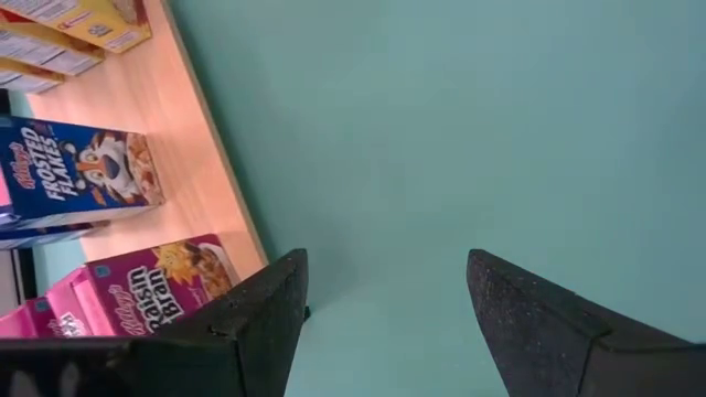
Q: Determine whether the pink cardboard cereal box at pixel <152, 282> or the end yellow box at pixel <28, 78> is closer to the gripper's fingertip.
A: The pink cardboard cereal box sits closer.
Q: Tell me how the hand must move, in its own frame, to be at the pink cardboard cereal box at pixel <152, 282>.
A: Move 6.0 inches left, 3.2 inches down and 4.5 inches forward.
